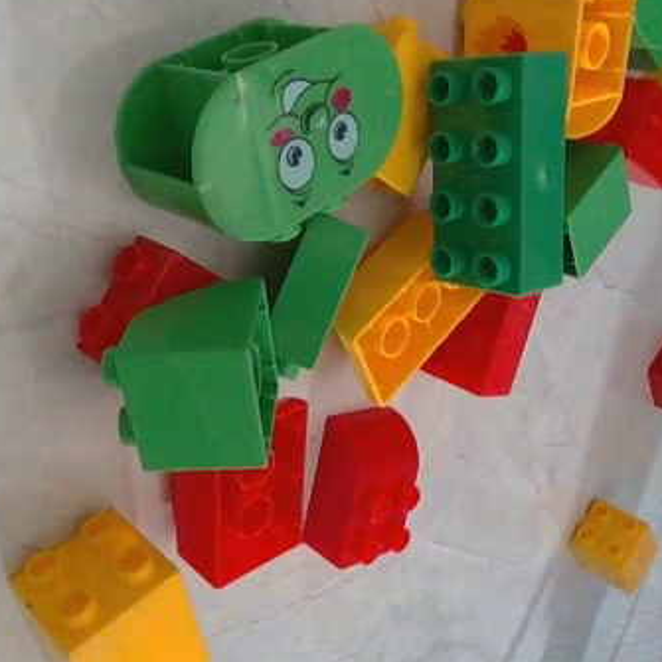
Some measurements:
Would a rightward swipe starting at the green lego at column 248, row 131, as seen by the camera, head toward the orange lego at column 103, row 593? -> no
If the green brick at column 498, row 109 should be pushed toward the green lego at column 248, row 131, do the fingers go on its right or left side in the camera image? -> right
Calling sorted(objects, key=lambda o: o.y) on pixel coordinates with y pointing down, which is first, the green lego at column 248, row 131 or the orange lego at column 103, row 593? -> the green lego
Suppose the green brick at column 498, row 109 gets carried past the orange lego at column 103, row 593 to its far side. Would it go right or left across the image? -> left
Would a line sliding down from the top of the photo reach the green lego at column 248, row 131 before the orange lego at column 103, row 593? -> yes
